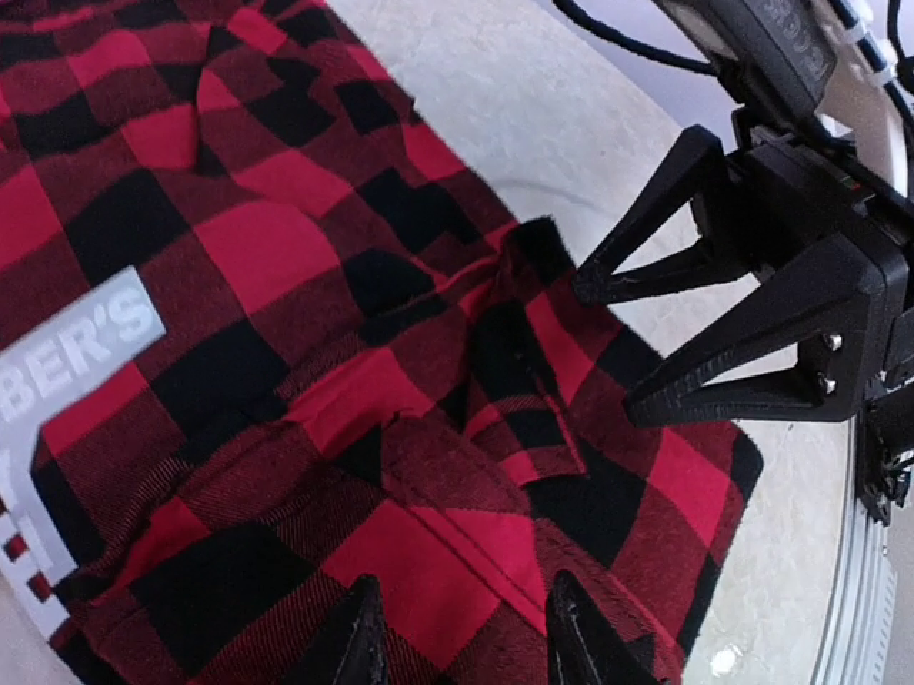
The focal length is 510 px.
**What's the vertical misalignment between the gripper heading and the white label at (64, 360), seen in the wrist cam in inches? Return JSON. Use signs: + is down.**
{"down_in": -1.1}

**If the end effector should aim straight at the flannel, what in-plane move is needed in inches? Return JSON. Use signs: + is right and down.**
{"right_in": -1.0, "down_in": -0.3}

**Sideways adjustment for the white label at (64, 360) in inches? Return JSON. Count right as positive.**
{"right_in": -4.8}

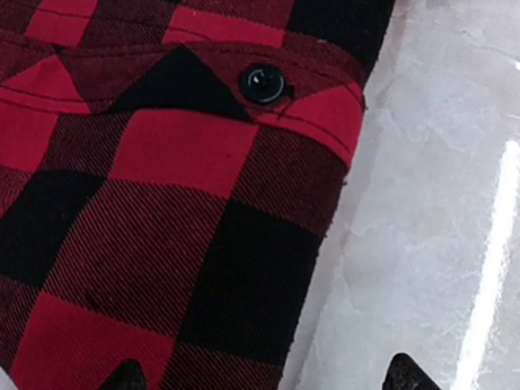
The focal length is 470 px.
**What's the vertical misalignment between the gripper heading and the flannel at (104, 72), seen in the wrist cam in inches? Return JSON. Use signs: + is down.**
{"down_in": -1.7}

**Sideways adjustment for the flannel in inches? Return JSON. Count right as positive.**
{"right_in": -2.1}

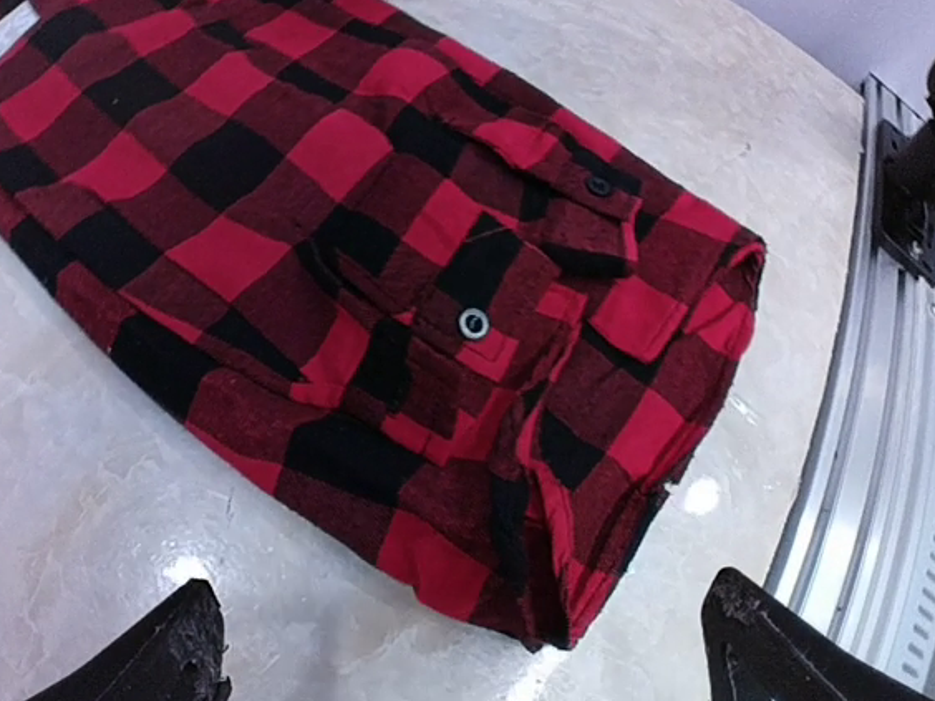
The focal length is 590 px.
**Sideways adjustment for the flannel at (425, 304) in inches? Return JSON. Use signs: + is right.**
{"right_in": -0.4}

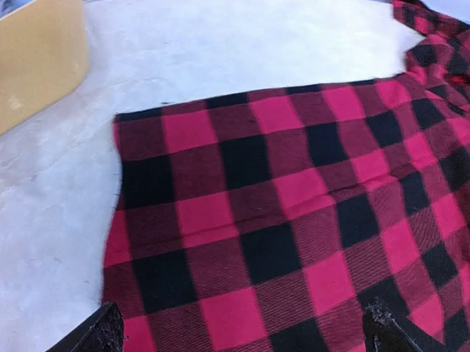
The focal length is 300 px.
**Sideways adjustment for the cloth at (276, 208) in inches? Return JSON. Positive means right.**
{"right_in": 1.1}

